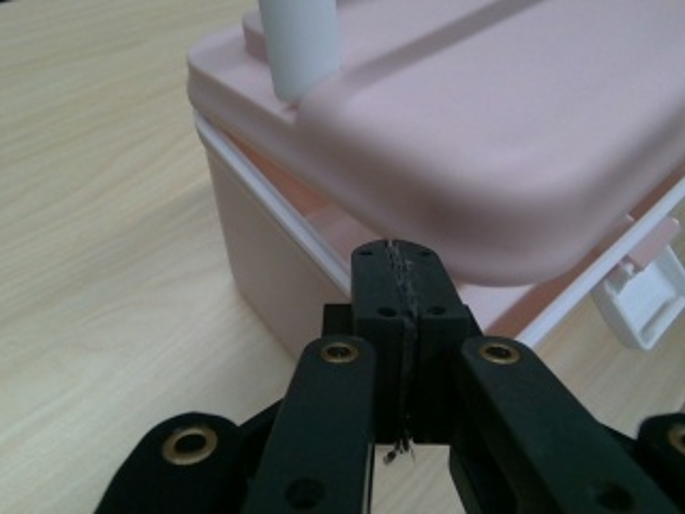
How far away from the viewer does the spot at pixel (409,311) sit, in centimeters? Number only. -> 8.3
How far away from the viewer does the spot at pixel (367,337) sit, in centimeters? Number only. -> 8.1
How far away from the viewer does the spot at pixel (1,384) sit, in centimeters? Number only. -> 24.2
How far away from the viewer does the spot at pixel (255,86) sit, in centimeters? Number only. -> 15.2
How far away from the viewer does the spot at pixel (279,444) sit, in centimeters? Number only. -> 5.5
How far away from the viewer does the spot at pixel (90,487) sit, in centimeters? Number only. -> 22.0
